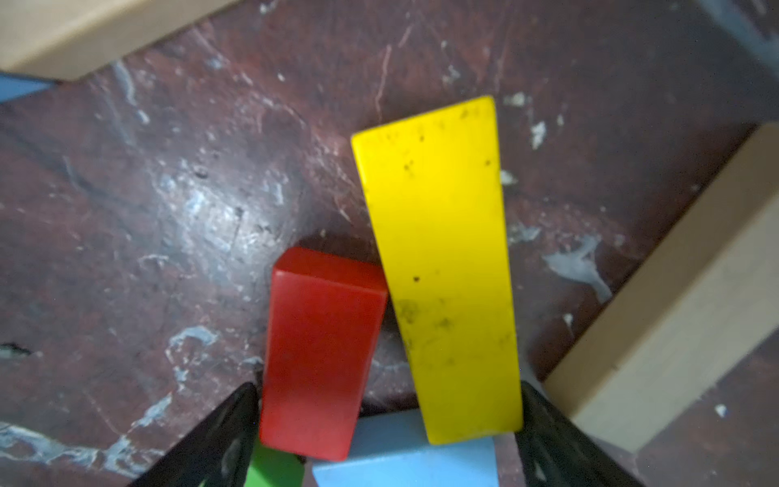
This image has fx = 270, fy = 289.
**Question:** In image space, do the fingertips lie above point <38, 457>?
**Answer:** Yes.

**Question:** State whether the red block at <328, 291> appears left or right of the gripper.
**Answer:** Compared with the jaws, the red block at <328, 291> is off to the left.

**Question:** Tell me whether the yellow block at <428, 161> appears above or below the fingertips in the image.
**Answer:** In the image, the yellow block at <428, 161> is above the fingertips.

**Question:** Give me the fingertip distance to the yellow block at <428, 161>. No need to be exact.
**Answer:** Measured from the fingertips, the yellow block at <428, 161> is 3 inches away.

